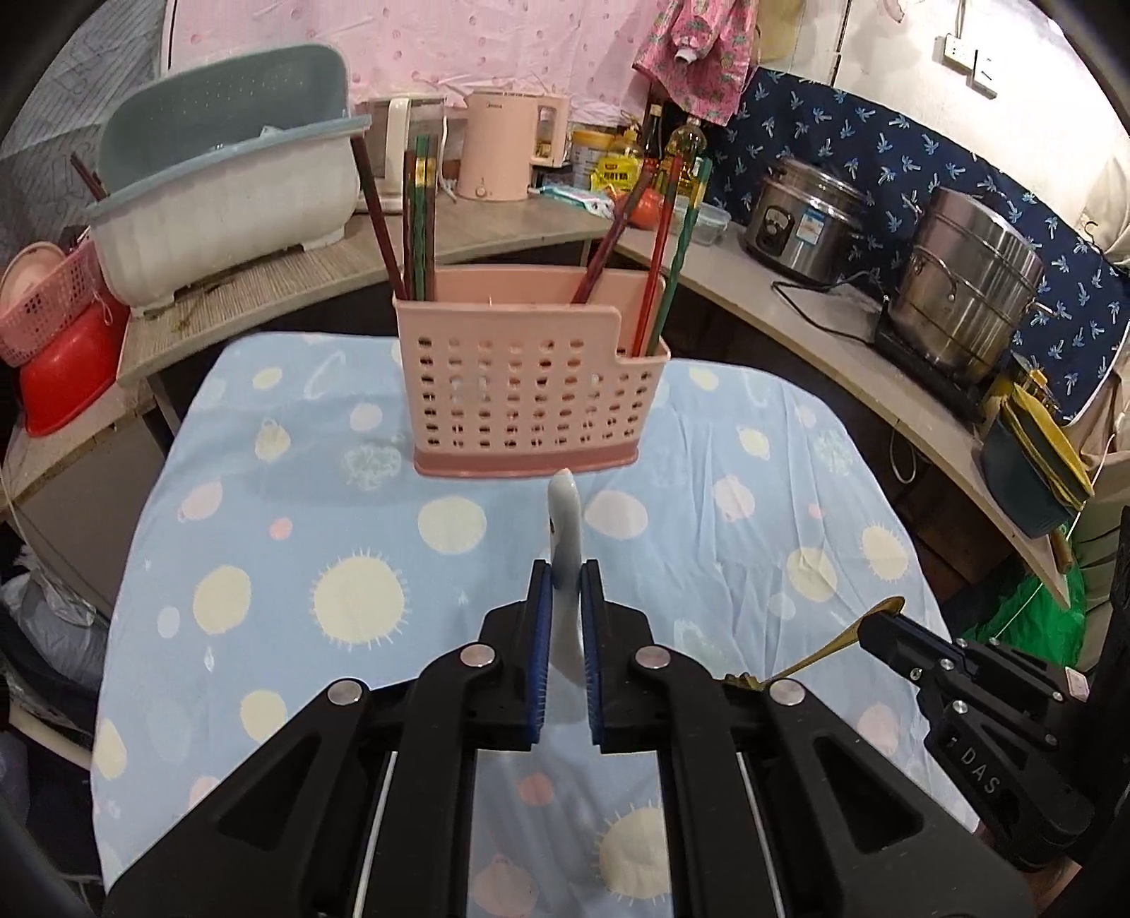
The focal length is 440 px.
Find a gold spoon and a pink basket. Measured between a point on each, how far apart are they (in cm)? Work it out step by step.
Gold spoon: pixel (892, 604), depth: about 14.6 cm
Pink basket: pixel (520, 383), depth: about 28.0 cm
Gap across the image: about 20.9 cm
Depth gap = 28.0 - 14.6 = 13.4 cm
Straight-line distance = sqrt(gap across the image^2 + depth gap^2) = sqrt(20.9^2 + 13.4^2) = 24.8 cm
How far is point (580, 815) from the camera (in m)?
0.179
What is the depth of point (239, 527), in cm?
25.7
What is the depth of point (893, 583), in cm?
30.6
